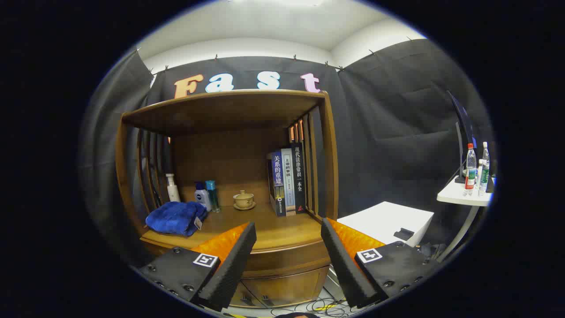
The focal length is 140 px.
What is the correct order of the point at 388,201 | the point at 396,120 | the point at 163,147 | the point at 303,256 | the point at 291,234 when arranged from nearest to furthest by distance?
the point at 303,256, the point at 291,234, the point at 163,147, the point at 396,120, the point at 388,201

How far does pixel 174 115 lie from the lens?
0.287 meters

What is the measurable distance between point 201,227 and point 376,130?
1338mm

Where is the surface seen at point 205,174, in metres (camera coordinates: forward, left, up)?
(0.580, 0.363, -0.049)

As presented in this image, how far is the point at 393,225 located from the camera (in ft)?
1.487

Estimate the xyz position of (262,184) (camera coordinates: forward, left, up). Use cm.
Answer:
(64.1, 10.7, -10.3)

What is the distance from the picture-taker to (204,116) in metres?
0.359

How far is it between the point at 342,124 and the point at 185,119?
121.0 centimetres

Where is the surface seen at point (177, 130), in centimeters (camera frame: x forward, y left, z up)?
(43.2, 42.5, 15.6)

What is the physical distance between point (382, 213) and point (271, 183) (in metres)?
0.612

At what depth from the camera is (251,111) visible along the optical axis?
0.380 meters

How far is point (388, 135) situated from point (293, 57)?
1.354 metres

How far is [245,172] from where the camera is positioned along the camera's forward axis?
2.041 ft

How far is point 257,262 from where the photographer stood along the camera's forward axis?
0.855ft

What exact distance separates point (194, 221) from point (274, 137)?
51.2 cm

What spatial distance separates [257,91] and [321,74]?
54.37 inches

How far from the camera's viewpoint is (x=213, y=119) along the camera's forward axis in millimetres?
402

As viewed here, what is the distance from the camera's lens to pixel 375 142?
1.033 meters

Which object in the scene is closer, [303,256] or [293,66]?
[303,256]

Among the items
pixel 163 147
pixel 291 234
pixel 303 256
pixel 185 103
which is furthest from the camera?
pixel 163 147

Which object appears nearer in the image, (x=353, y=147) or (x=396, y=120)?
(x=396, y=120)

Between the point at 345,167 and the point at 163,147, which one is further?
the point at 345,167

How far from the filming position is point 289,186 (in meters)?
0.466
